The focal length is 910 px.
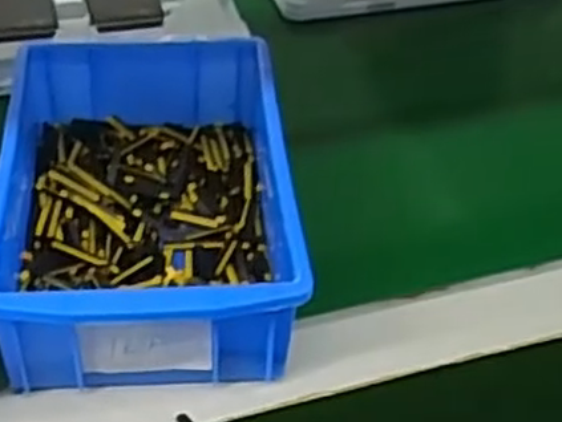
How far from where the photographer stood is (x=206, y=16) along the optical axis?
61.7 centimetres

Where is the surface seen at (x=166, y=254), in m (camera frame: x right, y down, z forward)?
(-0.057, 0.021, 0.444)

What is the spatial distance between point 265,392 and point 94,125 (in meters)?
0.194

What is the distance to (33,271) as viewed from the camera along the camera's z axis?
1.387 feet

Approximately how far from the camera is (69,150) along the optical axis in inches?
19.06

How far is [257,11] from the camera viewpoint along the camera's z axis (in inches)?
25.88

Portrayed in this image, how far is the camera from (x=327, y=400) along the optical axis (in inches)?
15.72

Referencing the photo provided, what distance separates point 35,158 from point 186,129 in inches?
3.36

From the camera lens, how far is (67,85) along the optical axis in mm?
500

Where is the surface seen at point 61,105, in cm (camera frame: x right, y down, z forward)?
(-12.3, -5.9, 50.5)

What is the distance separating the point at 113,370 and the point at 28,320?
5.2cm

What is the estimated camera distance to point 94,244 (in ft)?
1.452

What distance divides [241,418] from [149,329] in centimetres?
5.6

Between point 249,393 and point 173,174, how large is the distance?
0.465 ft

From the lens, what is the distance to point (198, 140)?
19.92 inches

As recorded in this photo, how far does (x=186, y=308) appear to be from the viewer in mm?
347

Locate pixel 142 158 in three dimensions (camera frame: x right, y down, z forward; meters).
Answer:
(-0.075, -0.028, 0.486)

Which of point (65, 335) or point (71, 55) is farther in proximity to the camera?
point (71, 55)

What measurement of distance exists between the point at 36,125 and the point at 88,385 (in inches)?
6.94
